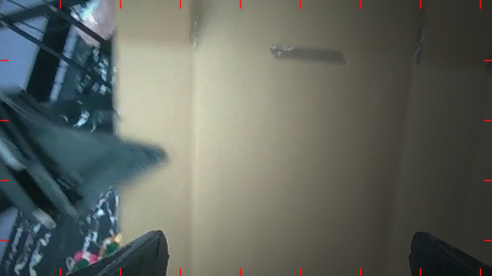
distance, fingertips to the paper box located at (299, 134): 22.5 cm
